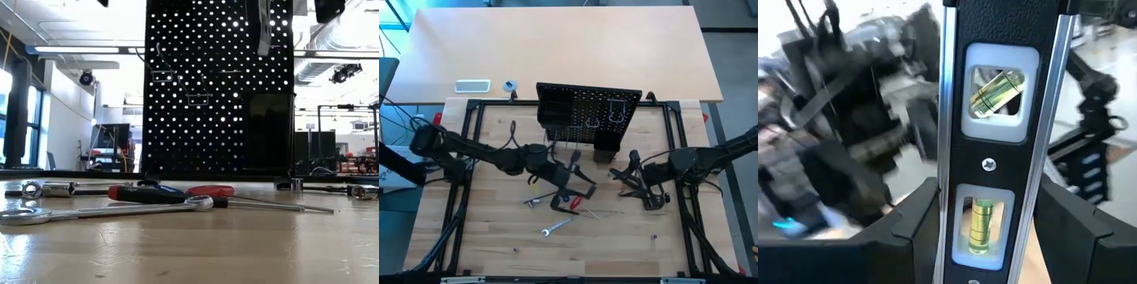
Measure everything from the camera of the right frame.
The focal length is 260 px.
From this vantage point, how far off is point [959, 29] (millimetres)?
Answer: 78 millimetres
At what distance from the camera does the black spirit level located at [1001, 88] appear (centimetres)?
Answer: 8.6 centimetres
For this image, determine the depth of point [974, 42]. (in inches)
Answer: 3.1 inches
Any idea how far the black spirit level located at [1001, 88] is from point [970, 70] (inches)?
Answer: 0.5 inches
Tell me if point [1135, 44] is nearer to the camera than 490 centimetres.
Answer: Yes
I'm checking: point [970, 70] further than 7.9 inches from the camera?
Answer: No
